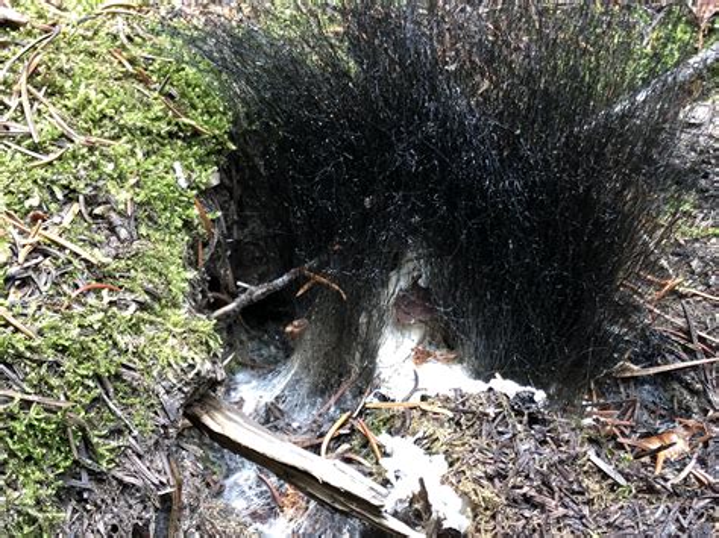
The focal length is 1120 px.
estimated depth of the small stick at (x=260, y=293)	0.402 m
